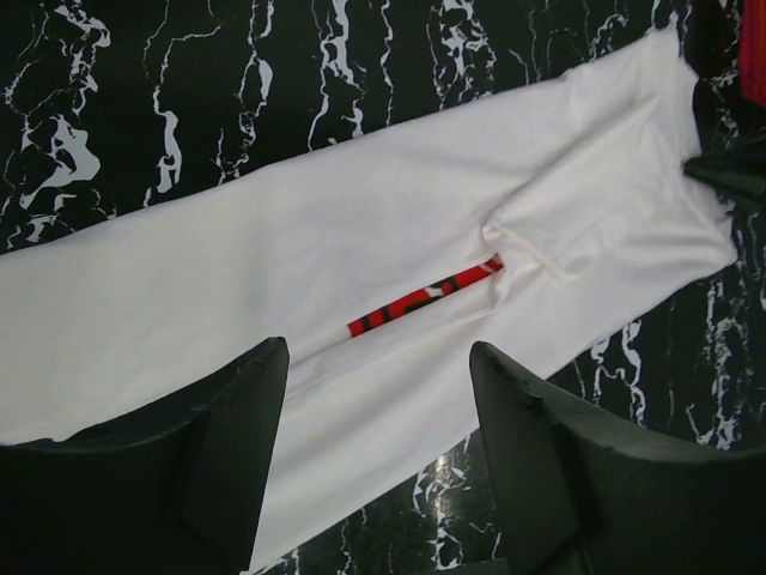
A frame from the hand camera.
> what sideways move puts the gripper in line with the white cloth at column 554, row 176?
14.6 centimetres to the right
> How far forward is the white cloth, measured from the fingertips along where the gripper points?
about 25.3 centimetres
